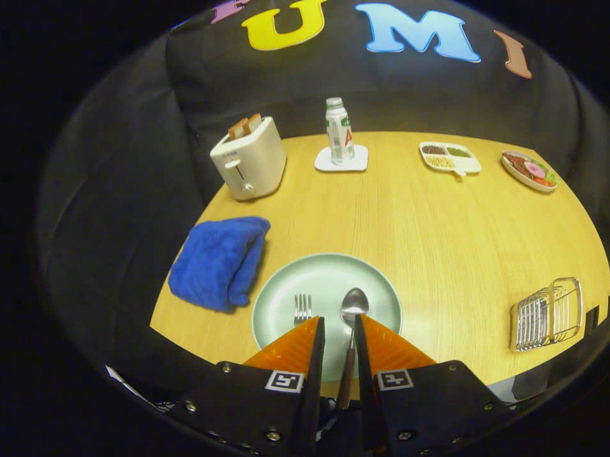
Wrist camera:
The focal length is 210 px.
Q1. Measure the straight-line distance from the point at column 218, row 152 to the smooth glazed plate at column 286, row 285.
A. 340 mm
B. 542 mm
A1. A

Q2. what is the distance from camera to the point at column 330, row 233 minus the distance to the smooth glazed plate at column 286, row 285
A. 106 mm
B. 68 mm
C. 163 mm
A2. B

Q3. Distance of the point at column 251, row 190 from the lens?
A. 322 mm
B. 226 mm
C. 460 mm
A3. C

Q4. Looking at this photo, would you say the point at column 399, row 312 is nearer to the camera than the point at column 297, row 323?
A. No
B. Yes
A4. B

